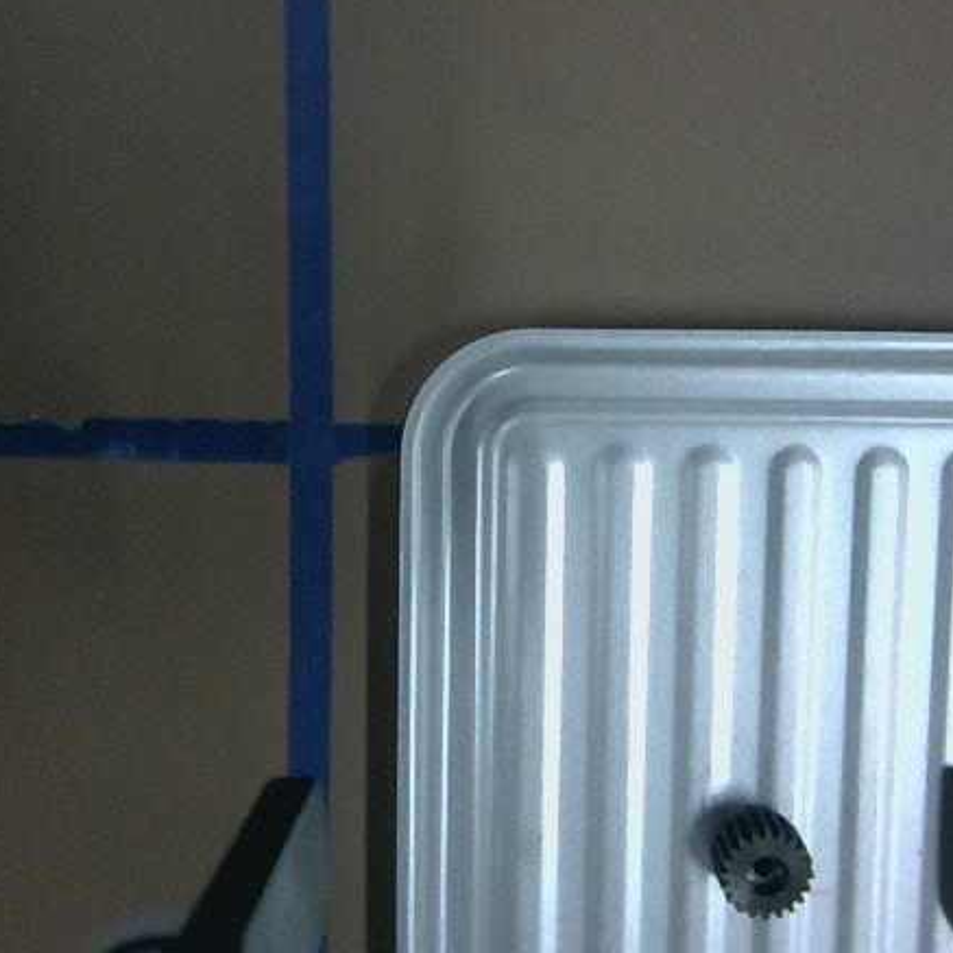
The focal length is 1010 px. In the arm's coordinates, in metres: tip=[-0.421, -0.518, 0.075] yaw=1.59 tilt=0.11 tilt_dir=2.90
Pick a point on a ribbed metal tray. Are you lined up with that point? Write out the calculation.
Ribbed metal tray: at (805, 406)
Where the gripper would land: (592, 674)
Offset right in the image ≈ 0.050 m
Offset up in the image ≈ 0.061 m
Image right, in the arm's axes = (cos(yaw), sin(yaw)) = (cos(1.59), sin(1.59)) = (-0.019, 1.000)
Image up, in the arm's axes = (-sin(yaw), cos(yaw)) = (-1.000, -0.019)
Move = offset right * image right + offset up * image up = 0.050 * (-0.019, 1.000) + 0.061 * (-1.000, -0.019) = (-0.062, 0.049) m
New position = tip + move = (-0.421, -0.518) + (-0.062, 0.049) = (-0.483, -0.469) m
Distance to move = sqrt((-0.062)^2 + 0.049^2) = 0.079 m
Lined up (within 0.02 m)? 0.079 >= 0.02, so no
